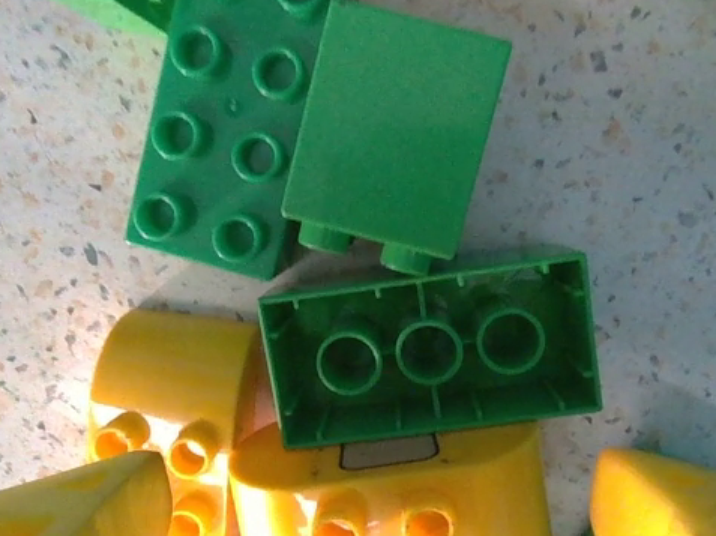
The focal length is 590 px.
1. Would the green lego at (482,343) appear on the left or right if this photo were shown mirrored?
[A] right [B] left
B
2. If this photo were cropped to just its right half, would most of the green lego at (482,343) survive the crop?
[A] yes [B] no
A
